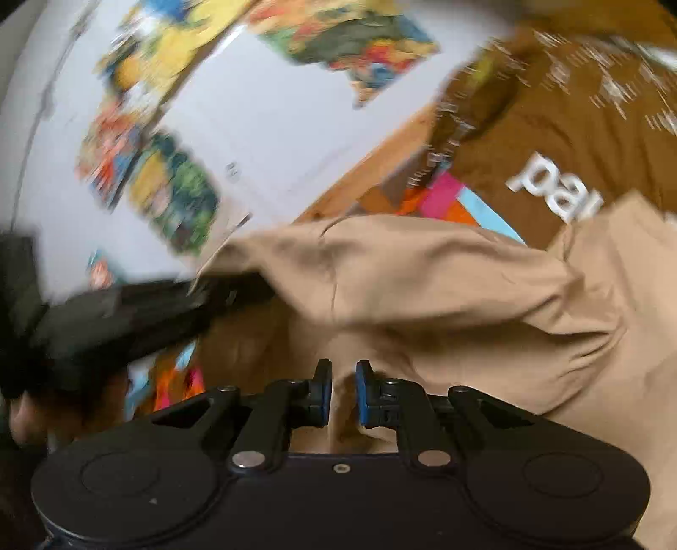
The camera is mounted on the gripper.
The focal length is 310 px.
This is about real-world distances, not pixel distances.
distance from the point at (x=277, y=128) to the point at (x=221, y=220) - 27.4 cm
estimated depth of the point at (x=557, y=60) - 28.1 cm
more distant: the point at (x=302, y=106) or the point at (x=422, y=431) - The point at (x=302, y=106)
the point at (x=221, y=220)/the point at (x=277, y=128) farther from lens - The point at (x=221, y=220)
